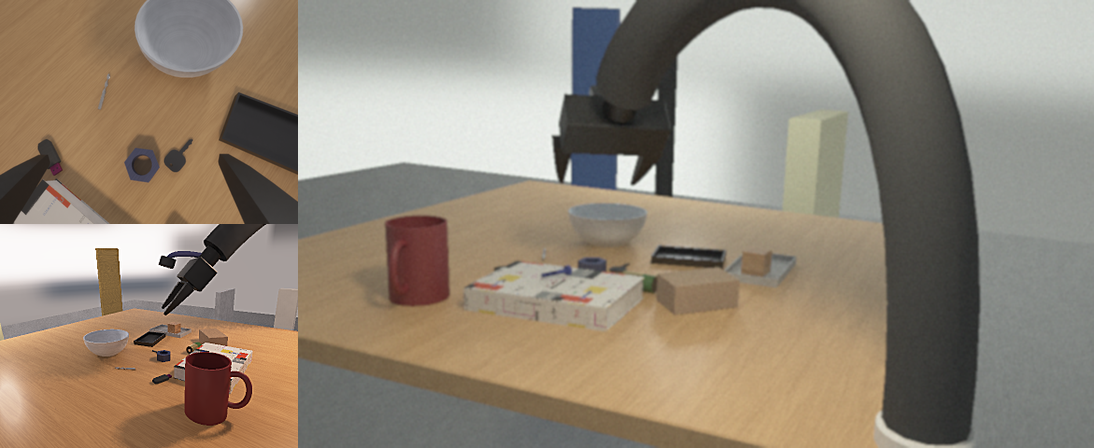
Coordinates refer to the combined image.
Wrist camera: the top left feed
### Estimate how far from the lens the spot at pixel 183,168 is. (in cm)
24 centimetres

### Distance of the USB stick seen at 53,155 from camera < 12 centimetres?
no

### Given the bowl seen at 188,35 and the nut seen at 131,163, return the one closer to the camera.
the nut

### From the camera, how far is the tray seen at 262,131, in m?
0.25 metres

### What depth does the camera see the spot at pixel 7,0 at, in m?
0.35 metres

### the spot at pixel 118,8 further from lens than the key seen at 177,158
yes

